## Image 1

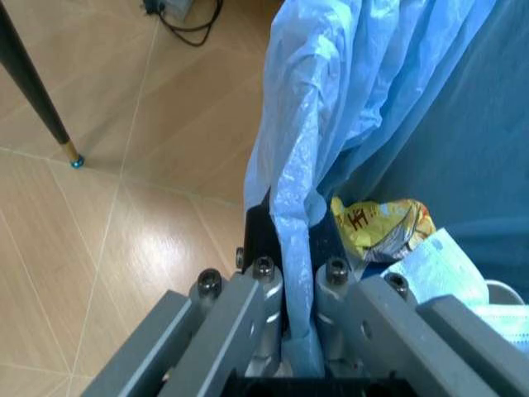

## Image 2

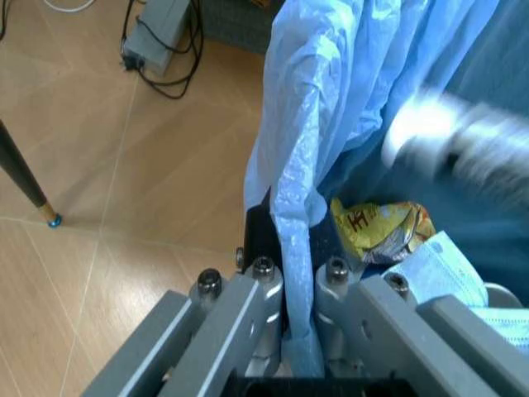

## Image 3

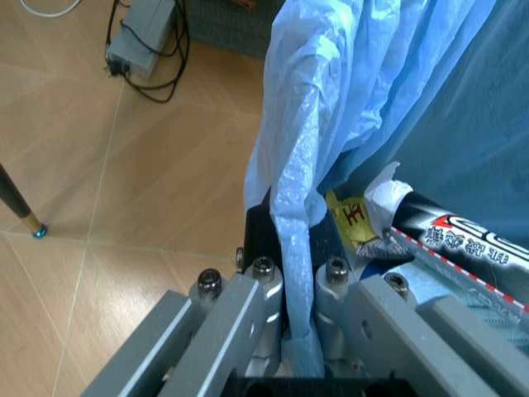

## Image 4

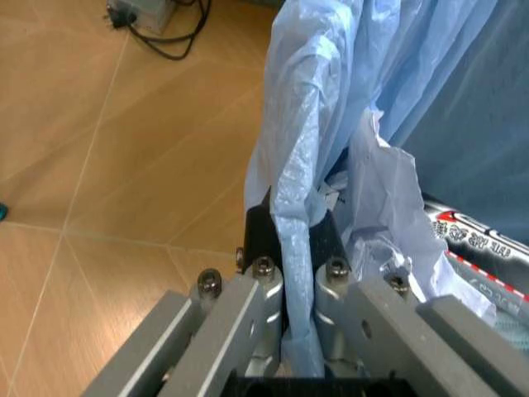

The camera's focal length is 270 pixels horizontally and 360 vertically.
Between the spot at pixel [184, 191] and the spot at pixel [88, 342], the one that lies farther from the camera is the spot at pixel [184, 191].
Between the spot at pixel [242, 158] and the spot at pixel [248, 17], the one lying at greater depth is the spot at pixel [248, 17].
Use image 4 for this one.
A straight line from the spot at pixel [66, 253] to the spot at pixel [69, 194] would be 10 cm long.
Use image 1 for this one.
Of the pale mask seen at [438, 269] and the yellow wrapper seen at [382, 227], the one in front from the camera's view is the pale mask.
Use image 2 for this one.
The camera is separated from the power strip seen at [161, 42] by 93 cm.
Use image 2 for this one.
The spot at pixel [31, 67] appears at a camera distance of 86 cm.
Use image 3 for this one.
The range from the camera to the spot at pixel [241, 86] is 101 cm.
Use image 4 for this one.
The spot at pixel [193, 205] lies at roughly 58 cm from the camera.
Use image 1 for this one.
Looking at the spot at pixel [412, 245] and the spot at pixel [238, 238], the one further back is the spot at pixel [238, 238].
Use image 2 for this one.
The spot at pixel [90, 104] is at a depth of 87 cm.
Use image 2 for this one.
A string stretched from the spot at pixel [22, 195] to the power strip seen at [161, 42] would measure 54 cm.
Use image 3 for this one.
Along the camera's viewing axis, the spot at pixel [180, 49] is 99 cm out.
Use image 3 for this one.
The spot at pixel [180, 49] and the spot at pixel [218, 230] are 54 cm apart.
